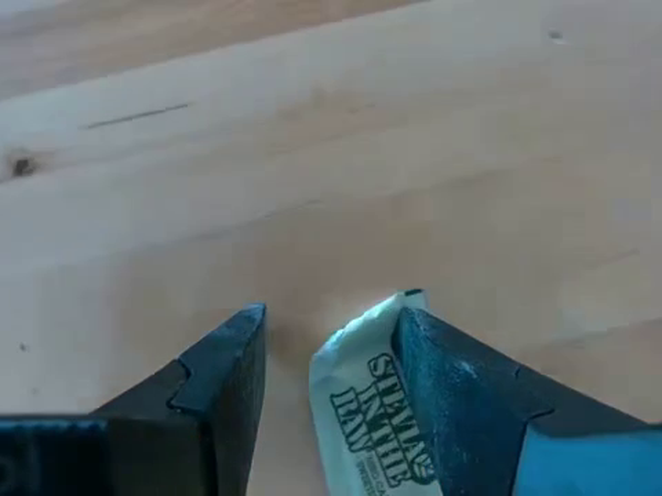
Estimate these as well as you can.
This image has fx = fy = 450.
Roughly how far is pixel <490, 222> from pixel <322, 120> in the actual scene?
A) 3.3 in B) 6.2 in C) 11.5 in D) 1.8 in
D)
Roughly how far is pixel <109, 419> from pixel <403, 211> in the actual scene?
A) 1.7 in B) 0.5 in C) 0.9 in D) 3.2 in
D)
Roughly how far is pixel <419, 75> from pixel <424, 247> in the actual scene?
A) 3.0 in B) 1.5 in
B)
